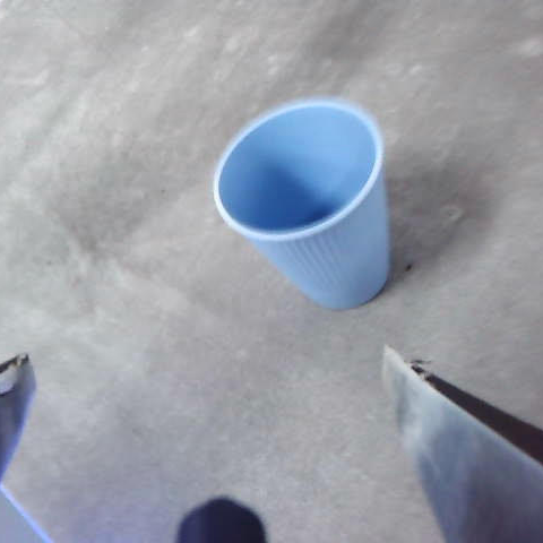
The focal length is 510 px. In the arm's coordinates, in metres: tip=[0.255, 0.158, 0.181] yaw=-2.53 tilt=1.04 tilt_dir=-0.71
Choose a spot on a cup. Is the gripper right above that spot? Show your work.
Cup: pixel (312, 198)
Where the gripper would land: (337, 500)
Offset right in the image: about 0.015 m, ignoring height (the point only appears left of the landing spot because of the viewpoint)
Offset up in the image: about 0.163 m
Image right, in the arm's axes = (cos(yaw), sin(yaw)) = (cos(-2.53), sin(-2.53)) = (-0.819, -0.574)
Image up, in the arm's axes = (-sin(yaw), cos(yaw)) = (0.574, -0.819)
Move = offset right * image right + offset up * image up = 0.015 * (-0.819, -0.574) + 0.163 * (0.574, -0.819) = (0.081, -0.142) m
Target = tip + move = (0.255, 0.158) + (0.081, -0.142) = (0.336, 0.016) m
Distance to move = sqrt(0.081^2 + (-0.142)^2) = 0.163 m
Lined up (within 0.02 m)? 0.163 >= 0.02, so no
